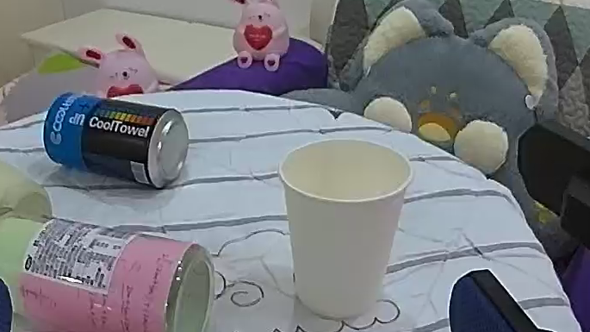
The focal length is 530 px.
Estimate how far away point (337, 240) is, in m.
0.262
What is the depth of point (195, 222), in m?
0.384
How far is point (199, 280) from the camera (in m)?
0.271
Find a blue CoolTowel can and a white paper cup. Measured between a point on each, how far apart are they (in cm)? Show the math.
Blue CoolTowel can: pixel (140, 143), depth ≈ 40.3 cm
White paper cup: pixel (346, 186), depth ≈ 32.0 cm
Gap in the image plane ≈ 14.1 cm
Depth gap = 40.3 − 32.0 = 8.3 cm
Straight-line distance = √(gap in the image plane² + depth gap²) = √(14.1² + 8.3²) = 16.4 cm
